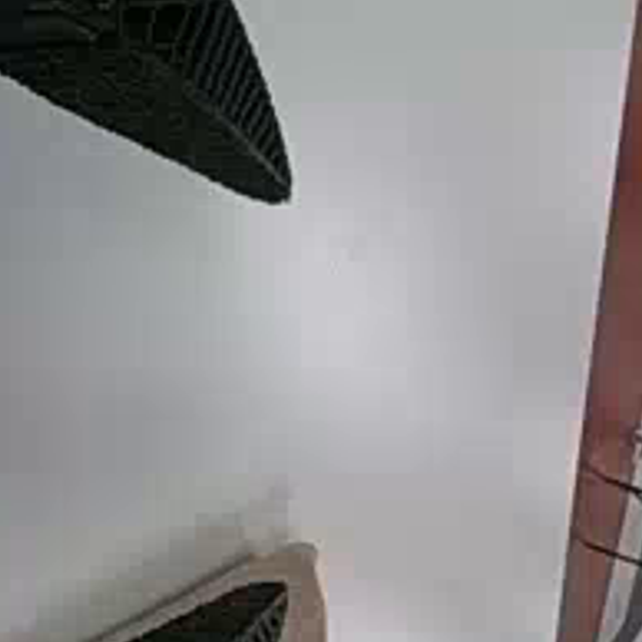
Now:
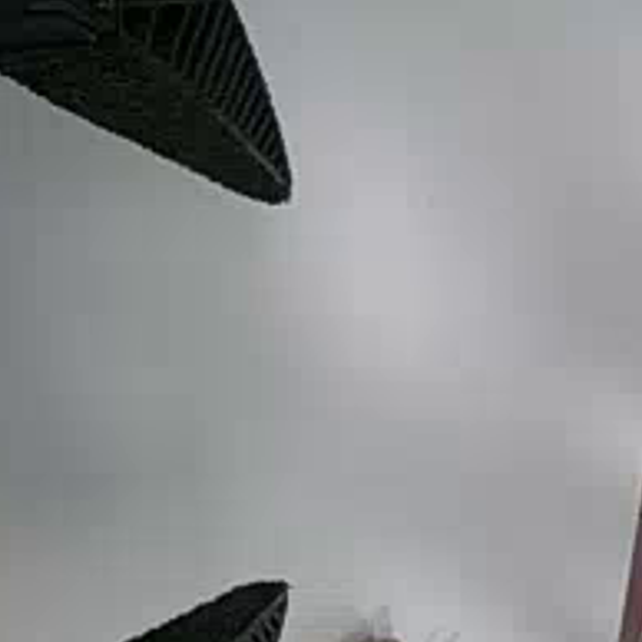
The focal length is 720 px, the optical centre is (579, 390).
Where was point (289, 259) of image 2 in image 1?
[216, 309]
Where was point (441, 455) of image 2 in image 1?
[364, 484]
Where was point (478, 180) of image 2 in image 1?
[394, 235]
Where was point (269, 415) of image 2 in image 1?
[196, 448]
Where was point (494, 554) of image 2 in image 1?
[420, 579]
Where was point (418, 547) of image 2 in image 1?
[343, 572]
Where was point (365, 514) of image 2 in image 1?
[290, 540]
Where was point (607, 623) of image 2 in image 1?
out of view
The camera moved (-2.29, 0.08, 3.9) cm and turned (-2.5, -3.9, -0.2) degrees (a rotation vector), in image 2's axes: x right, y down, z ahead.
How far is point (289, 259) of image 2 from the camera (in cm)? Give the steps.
Match in image 1: (216, 309)
Lens distortion: small
With the camera's turn undone = (216, 309) rotated by (2.5, 3.9, 0.2) degrees = (274, 279)
Shift in y = 279 - 259 = 20 px
Pixels from centre = 279 - 390 = -111 px
Depth = (focal length * move down - pixels from centre * move ahead) / shift = (720 * 0.08 - (-111) * 3.9) / 20 = (57.6 - (-432.9)) / 20 = 490.5 / 20 = 24.5 cm
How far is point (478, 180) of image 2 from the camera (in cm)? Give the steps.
Match in image 1: (394, 235)
Lens distortion: small
With the camera's turn undone = (394, 235) rotated by (2.5, 3.9, 0.2) degrees = (444, 204)
Shift in x = 444 - 478 = -34 px
Pixels from centre = 444 - 579 = -135 px
Depth = (focal length * move right - pixels from centre * move ahead) / shift = (720 * (-2.29) - (-135) * 3.9) / (-34) = (-1648.8 - (-526.5)) / (-34) = -1122.3 / (-34) = 33.0 cm
